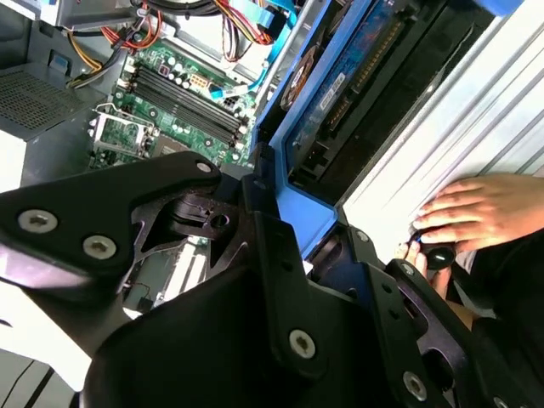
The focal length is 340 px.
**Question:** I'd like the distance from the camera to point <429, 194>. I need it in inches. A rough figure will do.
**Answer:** 18

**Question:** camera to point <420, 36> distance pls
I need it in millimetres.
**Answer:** 111

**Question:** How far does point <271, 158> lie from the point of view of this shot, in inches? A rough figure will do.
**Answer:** 6

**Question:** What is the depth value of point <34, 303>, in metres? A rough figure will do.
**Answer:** 0.06

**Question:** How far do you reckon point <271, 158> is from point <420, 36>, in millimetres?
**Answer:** 73

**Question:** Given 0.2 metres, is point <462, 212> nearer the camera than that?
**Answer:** no

